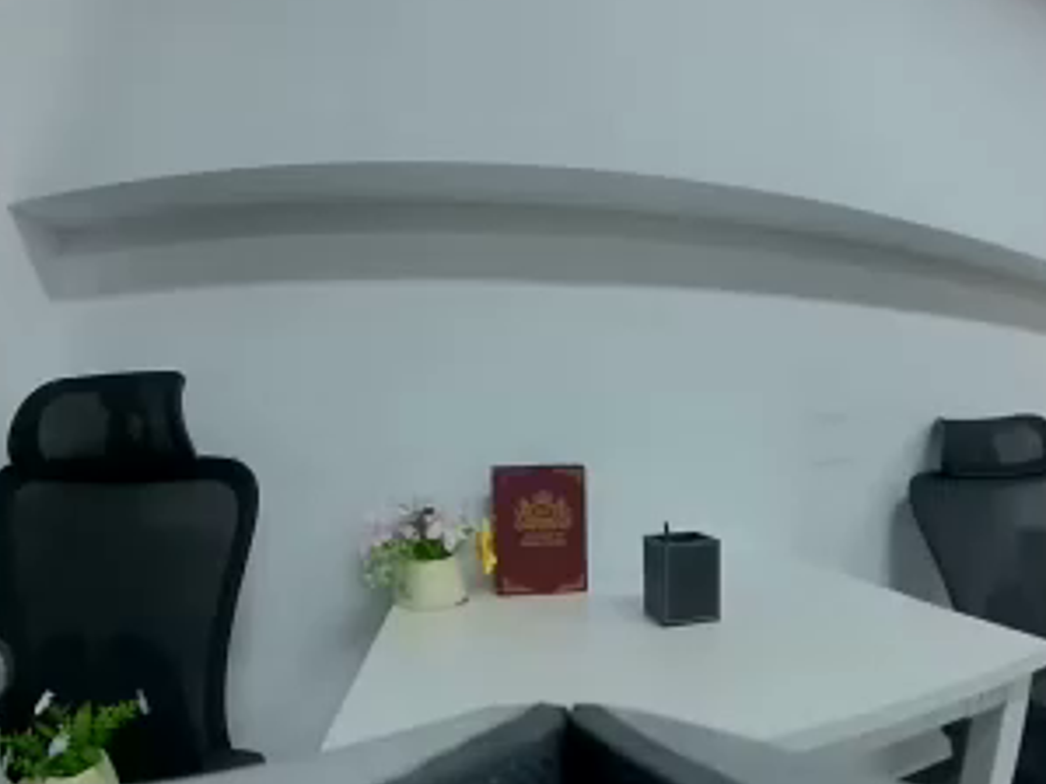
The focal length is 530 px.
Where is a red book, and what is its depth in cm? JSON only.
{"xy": [540, 533], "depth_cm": 88.5}
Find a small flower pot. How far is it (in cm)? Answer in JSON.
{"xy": [421, 579], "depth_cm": 79.4}
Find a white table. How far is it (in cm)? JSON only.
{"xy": [813, 656], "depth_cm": 56.9}
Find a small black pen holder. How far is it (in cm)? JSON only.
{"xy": [680, 575], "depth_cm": 70.0}
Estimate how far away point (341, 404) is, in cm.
89.1
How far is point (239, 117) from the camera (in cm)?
69.8
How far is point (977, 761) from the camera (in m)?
0.529
